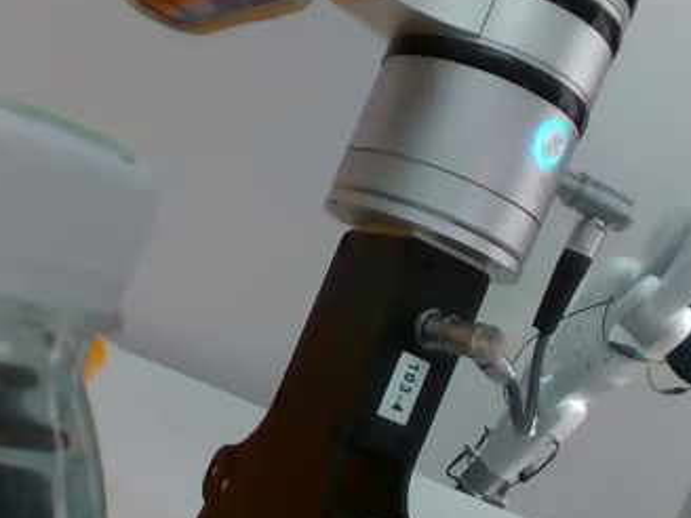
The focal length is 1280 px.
The camera sees point (239,97) at a depth of 81.0 cm.
The camera sees point (670,257) at a depth of 198.3 cm.
The camera sees point (262,180) at a depth of 81.3 cm.
The camera sees point (47,150) at a depth of 12.8 cm.
The camera sees point (180,413) at a depth of 69.9 cm.
The camera sees point (656,510) at a depth of 253.5 cm.
